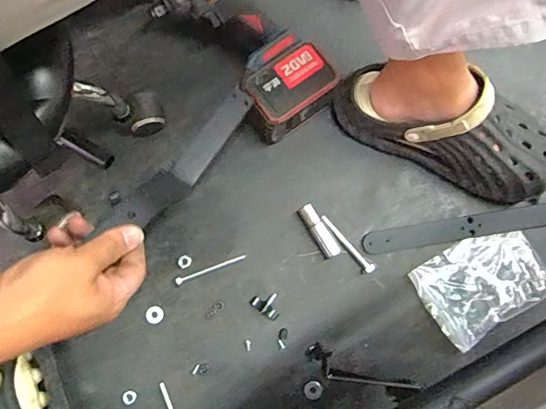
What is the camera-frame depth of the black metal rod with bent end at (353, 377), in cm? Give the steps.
Edge pixels: (309, 346), (417, 389)
Real size across the view ≈ 15.1 cm
Size in pixels = √((417 − 309)² + (389 − 346)²) = 116 px
Focal length ≈ 440 px
Depth = focal length × real size / size in pixels = 440 × 15.1 / 116 = 57.3 cm
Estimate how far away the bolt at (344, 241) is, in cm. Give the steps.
Edge pixels: (321, 217), (374, 270)
Real size across the view ≈ 10.2 cm
Size in pixels = √((374 − 321)² + (270 − 217)²) = 75 px
Depth = focal length × real size / size in pixels = 440 × 10.2 / 75 = 59.8 cm
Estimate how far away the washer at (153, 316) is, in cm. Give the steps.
Edge pixels: (145, 315), (164, 315)
Real size across the view ≈ 2.5 cm
Size in pixels = 164 − 145 = 19 px
Depth = focal length × real size / size in pixels = 440 × 2.5 / 19 = 57.9 cm
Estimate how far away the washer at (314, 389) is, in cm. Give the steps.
Edge pixels: (303, 390), (323, 390)
Real size across the view ≈ 2.7 cm
Size in pixels = 323 − 303 = 20 px
Depth = focal length × real size / size in pixels = 440 × 2.7 / 20 = 59.4 cm
